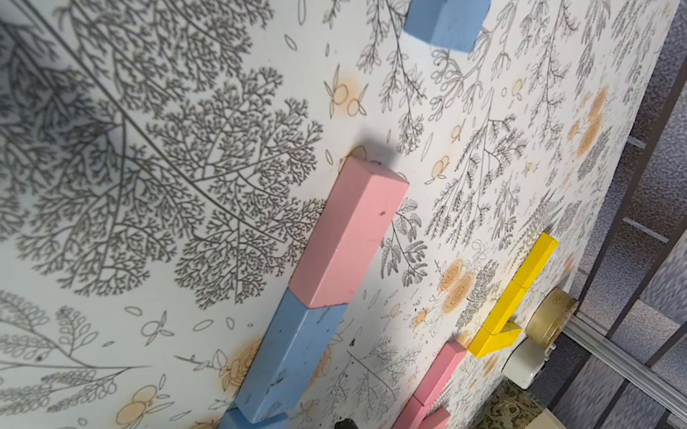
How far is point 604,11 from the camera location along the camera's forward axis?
27.4 cm

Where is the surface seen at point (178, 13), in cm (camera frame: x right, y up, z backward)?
(-3.8, 4.4, -11.0)

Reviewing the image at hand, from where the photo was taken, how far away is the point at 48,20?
0.311 feet

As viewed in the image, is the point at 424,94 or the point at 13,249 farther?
the point at 424,94

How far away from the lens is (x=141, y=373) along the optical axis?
0.159m

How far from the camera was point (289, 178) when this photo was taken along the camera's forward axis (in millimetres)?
159

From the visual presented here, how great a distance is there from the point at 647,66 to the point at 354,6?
1.347ft

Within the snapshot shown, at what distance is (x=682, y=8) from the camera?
412mm

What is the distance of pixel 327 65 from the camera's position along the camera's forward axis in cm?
14.6

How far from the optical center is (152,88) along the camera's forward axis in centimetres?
11.4

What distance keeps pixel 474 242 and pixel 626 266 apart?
0.574 metres

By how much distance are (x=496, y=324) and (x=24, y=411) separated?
0.422 m

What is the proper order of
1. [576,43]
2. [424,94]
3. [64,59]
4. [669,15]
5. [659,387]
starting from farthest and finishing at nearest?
1. [659,387]
2. [669,15]
3. [576,43]
4. [424,94]
5. [64,59]

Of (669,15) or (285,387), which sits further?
(669,15)

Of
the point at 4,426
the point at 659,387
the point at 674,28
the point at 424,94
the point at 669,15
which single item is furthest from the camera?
the point at 659,387

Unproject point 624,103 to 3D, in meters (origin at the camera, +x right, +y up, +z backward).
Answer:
(0.286, 0.105, -0.417)

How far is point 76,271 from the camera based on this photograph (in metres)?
0.125

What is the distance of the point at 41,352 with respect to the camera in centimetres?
13.0

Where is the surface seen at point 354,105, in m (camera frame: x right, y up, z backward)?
(0.005, 0.037, -0.163)

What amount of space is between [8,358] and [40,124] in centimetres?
6.2

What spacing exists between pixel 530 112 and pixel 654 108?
351 millimetres

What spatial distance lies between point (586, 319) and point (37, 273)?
106.4 centimetres

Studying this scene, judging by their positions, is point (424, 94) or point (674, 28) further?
point (674, 28)
